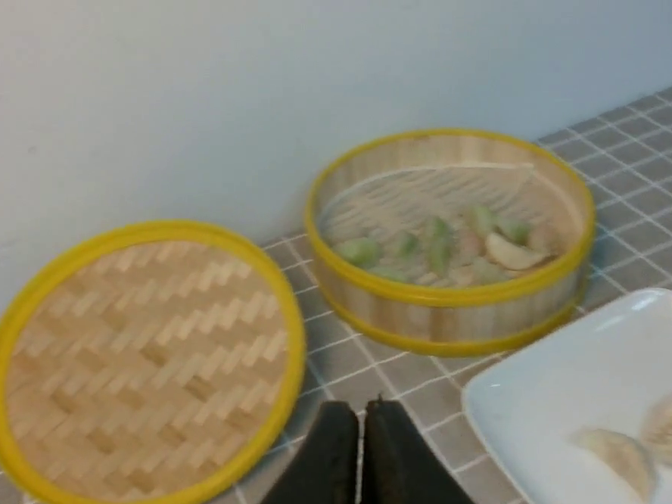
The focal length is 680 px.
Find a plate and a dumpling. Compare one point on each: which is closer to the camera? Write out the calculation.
Plate: at (650, 349), depth ≈ 55.0 cm
Dumpling: at (617, 449), depth ≈ 46.9 cm
Compare the depths: 46.9 < 55.0
Closer to the camera: dumpling
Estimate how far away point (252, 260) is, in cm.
57.8
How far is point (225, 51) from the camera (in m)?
0.58
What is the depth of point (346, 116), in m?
0.68
